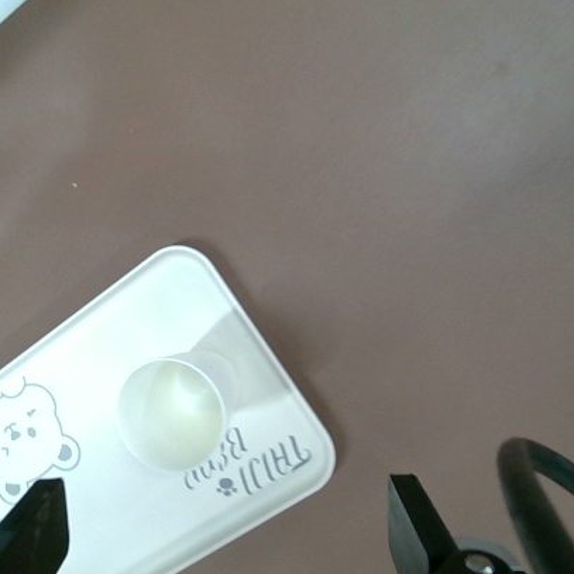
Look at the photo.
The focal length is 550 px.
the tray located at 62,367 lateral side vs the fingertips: left
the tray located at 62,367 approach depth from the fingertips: 11.5 inches
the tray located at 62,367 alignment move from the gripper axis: left by 6.1 inches, then down by 1.7 inches
